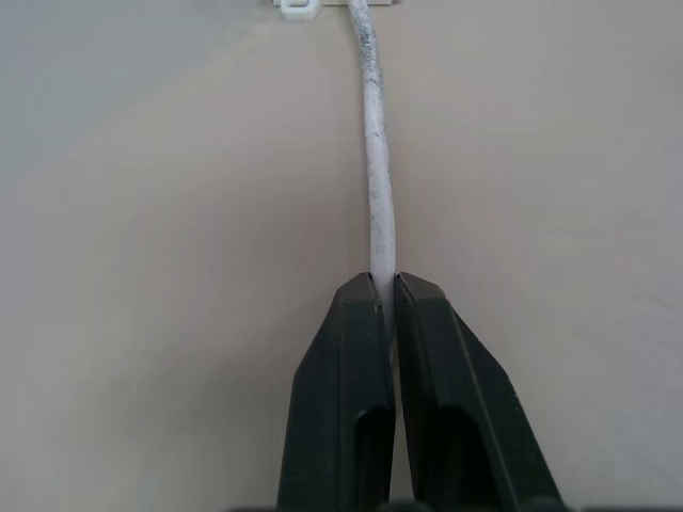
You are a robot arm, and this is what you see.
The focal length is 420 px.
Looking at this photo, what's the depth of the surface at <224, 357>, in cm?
Roughly 9.2 centimetres.

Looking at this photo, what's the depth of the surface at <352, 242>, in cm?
Roughly 10.3 centimetres.

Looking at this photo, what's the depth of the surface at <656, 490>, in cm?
Roughly 8.2 centimetres.

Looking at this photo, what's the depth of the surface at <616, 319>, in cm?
Roughly 9.7 centimetres.

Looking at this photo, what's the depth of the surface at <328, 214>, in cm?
Roughly 10.7 centimetres.

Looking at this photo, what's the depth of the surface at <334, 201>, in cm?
Roughly 10.8 centimetres.

